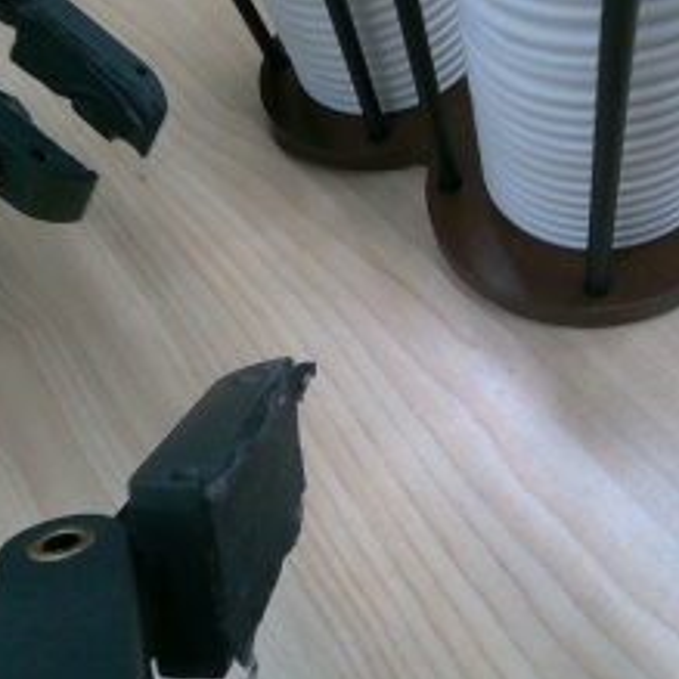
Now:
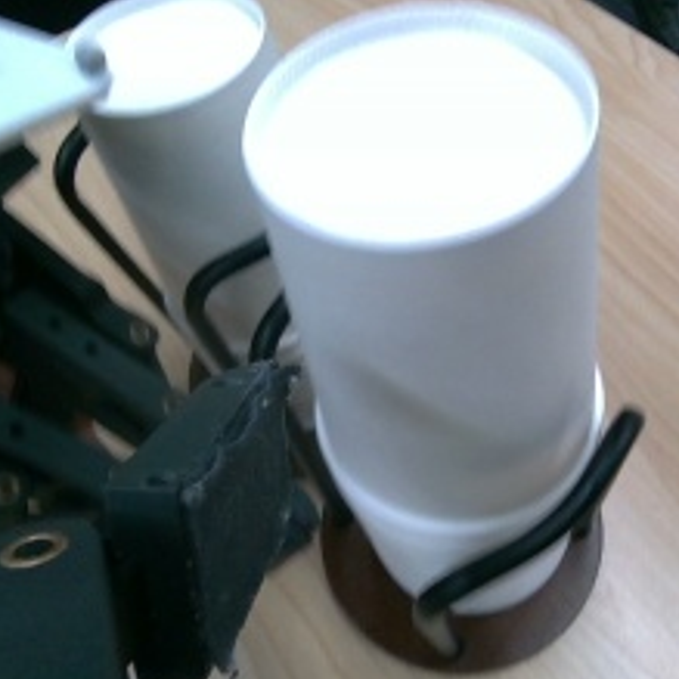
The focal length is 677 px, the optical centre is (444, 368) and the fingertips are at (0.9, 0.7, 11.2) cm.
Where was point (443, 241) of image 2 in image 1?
out of view
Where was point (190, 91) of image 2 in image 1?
out of view
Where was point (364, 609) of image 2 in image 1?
[493, 277]
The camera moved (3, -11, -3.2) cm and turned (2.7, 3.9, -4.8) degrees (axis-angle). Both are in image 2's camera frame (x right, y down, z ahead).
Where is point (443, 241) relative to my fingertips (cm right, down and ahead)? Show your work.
In image 1: out of view, so can't triangulate
Estimated depth ~ 10.5 cm
Right of the camera = (x - centre x) * depth / focal length = (443 - 444) * 10.5 / 677 = 0.0 cm
Down from the camera = (y - centre y) * depth / focal length = (241 - 368) * 10.5 / 677 = -2.0 cm
From the fingertips = (right, down, depth) - fingertips = (0.0, -2.0, 10.5) - (0.9, 0.7, 11.2) = (-0.9, -2.7, -0.7) cm
Between the fingers? no
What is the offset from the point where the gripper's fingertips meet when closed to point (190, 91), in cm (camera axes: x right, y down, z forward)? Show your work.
In image 1: out of view, so can't triangulate
Estimated depth ~ 16.2 cm
Right of the camera = (x - centre x) * depth / focal length = (190 - 444) * 16.2 / 677 = -6.1 cm
Down from the camera = (y - centre y) * depth / focal length = (91 - 368) * 16.2 / 677 = -6.6 cm
From the fingertips = (right, down, depth) - fingertips = (-6.1, -6.6, 16.2) - (0.9, 0.7, 11.2) = (-7.0, -7.3, 5.0) cm
Between the fingers? no
